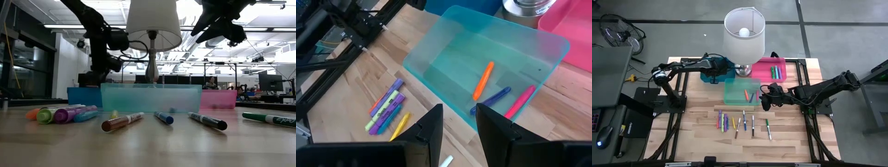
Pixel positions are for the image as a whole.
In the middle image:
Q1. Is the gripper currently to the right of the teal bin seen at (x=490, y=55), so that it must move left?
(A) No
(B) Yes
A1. (A) No

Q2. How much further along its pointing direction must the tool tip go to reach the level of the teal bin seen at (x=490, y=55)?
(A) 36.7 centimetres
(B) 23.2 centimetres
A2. (B) 23.2 centimetres

